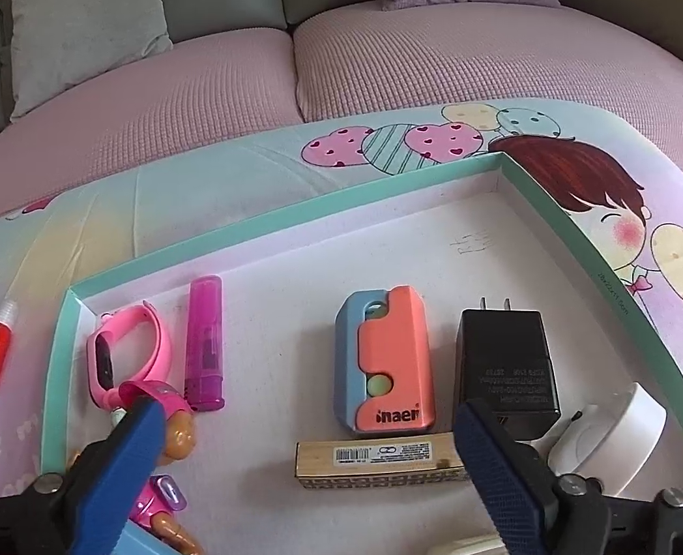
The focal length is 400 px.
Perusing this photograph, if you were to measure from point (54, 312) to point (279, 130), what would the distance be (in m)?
0.247

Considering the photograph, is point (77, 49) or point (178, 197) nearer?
point (178, 197)

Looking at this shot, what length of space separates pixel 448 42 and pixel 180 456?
0.541m

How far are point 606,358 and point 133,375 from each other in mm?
238

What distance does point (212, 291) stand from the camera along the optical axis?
0.215 metres

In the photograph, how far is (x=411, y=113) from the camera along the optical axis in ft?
1.094

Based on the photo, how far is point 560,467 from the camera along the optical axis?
0.133m

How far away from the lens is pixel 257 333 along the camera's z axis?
0.669 ft

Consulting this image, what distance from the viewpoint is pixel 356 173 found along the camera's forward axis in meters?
0.283

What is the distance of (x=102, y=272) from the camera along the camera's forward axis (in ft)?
0.687

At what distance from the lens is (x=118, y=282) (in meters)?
0.216

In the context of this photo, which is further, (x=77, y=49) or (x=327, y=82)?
(x=77, y=49)

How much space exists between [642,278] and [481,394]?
14.2 centimetres

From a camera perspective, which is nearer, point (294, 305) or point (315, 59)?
point (294, 305)

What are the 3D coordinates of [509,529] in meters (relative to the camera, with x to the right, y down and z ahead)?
(0.039, 0.055, 0.071)

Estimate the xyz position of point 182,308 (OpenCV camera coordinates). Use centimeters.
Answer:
(-9.3, 1.8, 22.1)

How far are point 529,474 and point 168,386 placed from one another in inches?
5.74

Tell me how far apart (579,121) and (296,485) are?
1.207ft

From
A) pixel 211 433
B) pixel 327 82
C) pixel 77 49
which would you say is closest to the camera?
pixel 211 433

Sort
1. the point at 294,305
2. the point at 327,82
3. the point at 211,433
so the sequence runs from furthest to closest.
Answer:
the point at 327,82 → the point at 294,305 → the point at 211,433

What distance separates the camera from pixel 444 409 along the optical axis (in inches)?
6.52

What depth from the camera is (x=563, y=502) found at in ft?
0.213

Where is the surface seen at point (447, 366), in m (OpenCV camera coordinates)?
(0.050, 0.041, 0.180)
